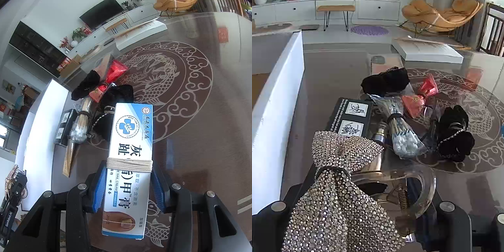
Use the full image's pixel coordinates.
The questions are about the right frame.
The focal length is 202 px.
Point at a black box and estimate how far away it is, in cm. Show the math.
Pixel: (349, 116)
Edges: (330, 115), (370, 118)
Apparent size = √((370 − 330)² + (118 − 115)²) = 40 px
Real size ≈ 5.9 cm
Depth = focal length × real size / apparent size = 202 × 5.9 / 40 = 29.8 cm
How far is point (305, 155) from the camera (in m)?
0.279
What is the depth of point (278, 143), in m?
0.239
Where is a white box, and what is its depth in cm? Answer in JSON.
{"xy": [268, 119], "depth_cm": 20.0}
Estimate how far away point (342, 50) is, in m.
0.586
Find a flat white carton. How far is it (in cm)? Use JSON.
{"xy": [431, 51], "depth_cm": 57.1}
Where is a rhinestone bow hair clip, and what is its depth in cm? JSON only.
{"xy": [333, 204], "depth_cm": 8.0}
